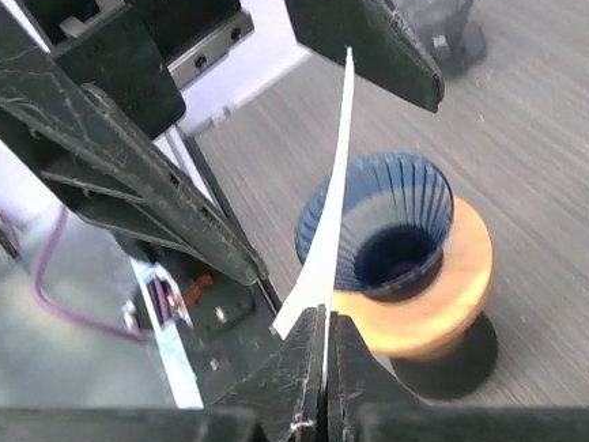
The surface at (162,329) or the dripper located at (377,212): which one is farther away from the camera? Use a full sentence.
Of the pair the surface at (162,329) and the dripper located at (377,212), the one farther out is the surface at (162,329).
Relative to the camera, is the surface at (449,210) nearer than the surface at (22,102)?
nope
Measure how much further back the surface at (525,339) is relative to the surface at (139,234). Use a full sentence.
The difference in camera distance, the surface at (525,339) minus the surface at (139,234), is 220 mm.
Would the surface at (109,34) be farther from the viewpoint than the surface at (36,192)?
nope
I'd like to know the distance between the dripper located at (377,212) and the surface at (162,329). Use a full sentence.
The segment joining the dripper located at (377,212) and the surface at (162,329) has a length of 338 mm.
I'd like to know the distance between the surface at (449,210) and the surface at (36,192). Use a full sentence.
In the real scene, the surface at (449,210) and the surface at (36,192) are separated by 712 mm, point to point.
